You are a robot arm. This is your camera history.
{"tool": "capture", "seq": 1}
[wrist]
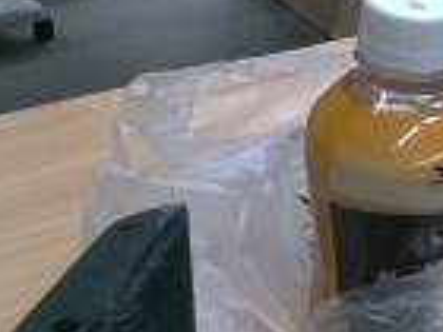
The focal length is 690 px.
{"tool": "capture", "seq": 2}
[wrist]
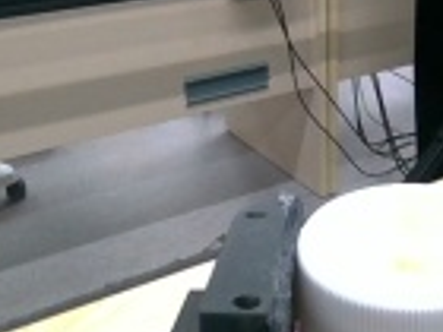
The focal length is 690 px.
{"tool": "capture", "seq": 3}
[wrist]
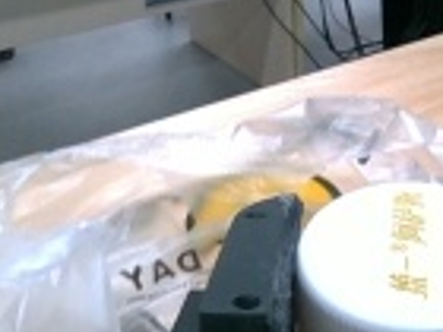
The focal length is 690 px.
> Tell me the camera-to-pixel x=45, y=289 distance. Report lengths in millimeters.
about 285 mm
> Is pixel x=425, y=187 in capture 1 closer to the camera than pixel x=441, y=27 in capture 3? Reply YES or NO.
YES
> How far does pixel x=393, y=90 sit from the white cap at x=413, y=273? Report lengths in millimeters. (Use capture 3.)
about 530 mm
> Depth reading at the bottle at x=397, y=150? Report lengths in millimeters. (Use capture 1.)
about 191 mm
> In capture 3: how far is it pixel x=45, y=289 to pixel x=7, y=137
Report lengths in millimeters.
about 1618 mm
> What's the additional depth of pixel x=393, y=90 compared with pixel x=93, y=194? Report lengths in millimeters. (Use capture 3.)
about 212 mm
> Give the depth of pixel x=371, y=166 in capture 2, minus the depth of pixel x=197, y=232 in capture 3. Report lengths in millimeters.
1556 mm
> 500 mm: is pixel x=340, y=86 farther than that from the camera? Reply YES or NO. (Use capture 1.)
NO
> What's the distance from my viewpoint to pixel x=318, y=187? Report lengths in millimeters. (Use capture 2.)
about 1903 mm
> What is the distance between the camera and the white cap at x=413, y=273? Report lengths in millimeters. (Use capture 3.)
about 85 mm
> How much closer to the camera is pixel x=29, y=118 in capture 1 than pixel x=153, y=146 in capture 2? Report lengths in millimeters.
1783 mm
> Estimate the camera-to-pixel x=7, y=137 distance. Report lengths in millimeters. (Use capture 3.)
about 1833 mm
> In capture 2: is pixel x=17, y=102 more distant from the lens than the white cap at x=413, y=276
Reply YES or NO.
YES
